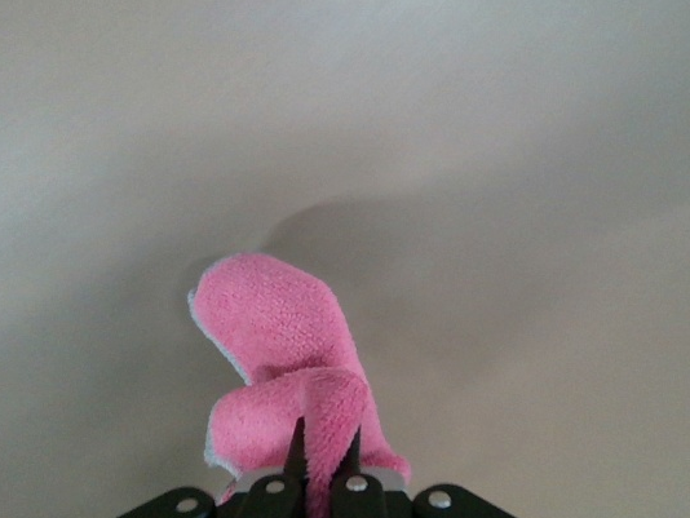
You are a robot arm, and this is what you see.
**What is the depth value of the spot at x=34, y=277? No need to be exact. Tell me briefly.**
11 inches from the camera.

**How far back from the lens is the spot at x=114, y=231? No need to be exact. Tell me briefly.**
Its depth is about 10 inches.

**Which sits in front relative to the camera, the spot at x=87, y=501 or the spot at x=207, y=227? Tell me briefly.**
The spot at x=207, y=227, it seems.

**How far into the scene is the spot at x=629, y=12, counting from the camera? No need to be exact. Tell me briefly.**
The spot at x=629, y=12 sits about 10 inches away.

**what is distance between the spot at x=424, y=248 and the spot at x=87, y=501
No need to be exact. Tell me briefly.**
They're about 10 inches apart.

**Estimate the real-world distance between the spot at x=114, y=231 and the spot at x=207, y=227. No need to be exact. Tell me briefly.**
approx 2 inches

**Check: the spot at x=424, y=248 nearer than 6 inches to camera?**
no

